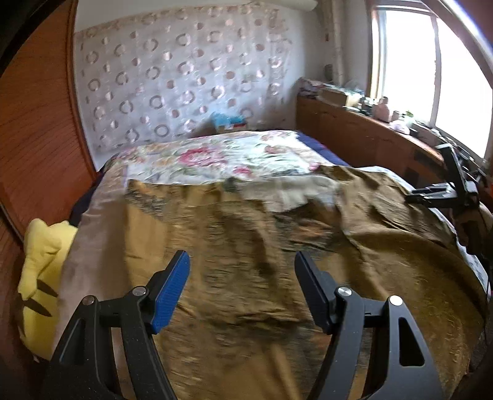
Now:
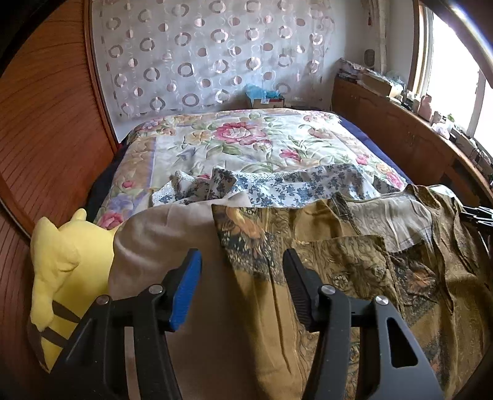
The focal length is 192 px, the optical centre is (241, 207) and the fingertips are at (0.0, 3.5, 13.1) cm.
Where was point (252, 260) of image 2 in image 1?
[140, 202]
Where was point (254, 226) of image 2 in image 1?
[150, 190]
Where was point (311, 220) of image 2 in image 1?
[203, 194]
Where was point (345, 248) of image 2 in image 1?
[222, 207]
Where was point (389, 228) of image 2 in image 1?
[277, 196]
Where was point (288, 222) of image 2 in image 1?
[181, 193]
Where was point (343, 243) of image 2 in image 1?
[222, 205]
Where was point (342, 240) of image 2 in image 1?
[221, 203]
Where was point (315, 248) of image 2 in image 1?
[199, 209]
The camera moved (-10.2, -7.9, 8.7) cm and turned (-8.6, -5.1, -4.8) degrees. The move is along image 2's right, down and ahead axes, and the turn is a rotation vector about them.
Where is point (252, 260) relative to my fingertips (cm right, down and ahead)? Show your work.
In image 1: (140, 202)
Lens distortion: large, but it has little effect on this depth
Without the rotation = (140, 202) rotated by (8.6, 5.1, 4.8) degrees = (161, 166)
Shift in y = 166 - 260 = -94 px
Pixels from centre = 166 - 207 = -41 px
Depth = (focal length × move down - pixels from centre × move ahead) / shift = (192 × (-7.9) - (-41) × 8.7) / (-94) = (-1516.8 - (-356.7)) / (-94) = -1160.1 / (-94) = 12.3 cm
Right of the camera = (x - centre x) × depth / focal length = (252 - 241) × 12.3 / 192 = 0.7 cm
Down from the camera = (y - centre y) × depth / focal length = (260 - 207) × 12.3 / 192 = 3.4 cm
Offset = (right, down, depth) - fingertips = (0.7, 3.4, 12.3) - (0.0, 3.5, 13.1) = (0.7, -0.1, -0.8) cm
Is that point where the fingertips would close? yes
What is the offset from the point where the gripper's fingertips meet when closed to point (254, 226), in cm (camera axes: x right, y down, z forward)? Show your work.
In image 1: (150, 190)
Lens distortion: too large to triangulate
Estimated depth ≈ 14.4 cm
Right of the camera = (x - centre x) × depth / focal length = (254 - 241) × 14.4 / 192 = 1.0 cm
Down from the camera = (y - centre y) × depth / focal length = (226 - 207) × 14.4 / 192 = 1.4 cm
Offset = (right, down, depth) - fingertips = (1.0, 1.4, 14.4) - (0.0, 3.5, 13.1) = (1.0, -2.1, 1.3) cm
Is that point where the fingertips would close? no
